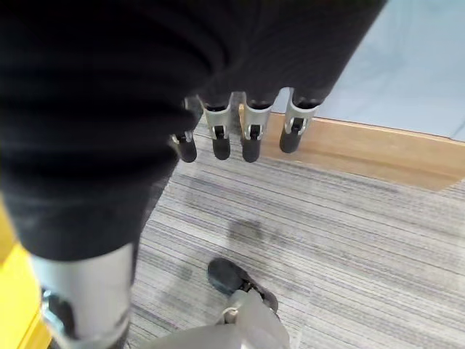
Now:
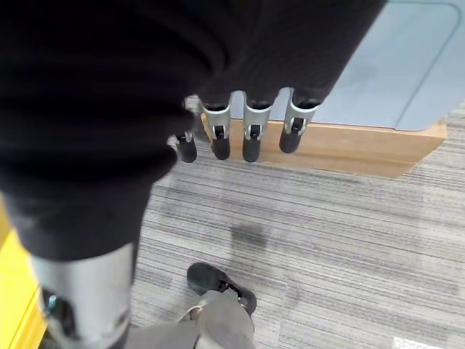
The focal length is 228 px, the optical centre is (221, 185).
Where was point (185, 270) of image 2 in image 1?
[206, 263]
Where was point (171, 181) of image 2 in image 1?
[196, 171]
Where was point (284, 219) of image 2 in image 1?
[313, 222]
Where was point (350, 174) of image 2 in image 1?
[388, 182]
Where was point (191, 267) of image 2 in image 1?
[212, 261]
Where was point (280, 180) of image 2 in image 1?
[311, 181]
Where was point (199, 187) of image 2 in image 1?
[225, 180]
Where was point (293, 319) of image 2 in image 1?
[315, 327]
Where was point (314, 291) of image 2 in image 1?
[340, 301]
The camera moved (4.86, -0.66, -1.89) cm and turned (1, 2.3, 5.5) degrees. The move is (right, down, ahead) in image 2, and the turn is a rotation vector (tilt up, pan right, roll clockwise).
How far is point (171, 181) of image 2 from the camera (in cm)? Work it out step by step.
In image 1: (196, 171)
Lens distortion: small
Corrected for the turn = (196, 171) rotated by (-1, -2.3, -5.5) degrees = (186, 178)
Disparity in x = 186 − 171 = 15 px
Pixels from centre = 186 − 221 = -35 px
Depth = (focal length × move right − pixels from centre × move ahead) ÷ disparity = (228 × 4.86 − (-35) × (-1.89)) ÷ 15 = (1108.08 − 66.15) ÷ 15 = 1041.93 ÷ 15 = 69.5 cm
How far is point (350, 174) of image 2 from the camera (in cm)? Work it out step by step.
In image 1: (388, 182)
Lens distortion: small
Corrected for the turn = (388, 182) rotated by (-1, -2.3, -5.5) degrees = (373, 171)
Disparity in x = 373 − 350 = 23 px
Pixels from centre = 373 − 221 = 152 px
Depth = (focal length × move right − pixels from centre × move ahead) ÷ disparity = (228 × 4.86 − 152 × (-1.89)) ÷ 23 = (1108.08 − (-287.28)) ÷ 23 = 1395.36 ÷ 23 = 60.7 cm
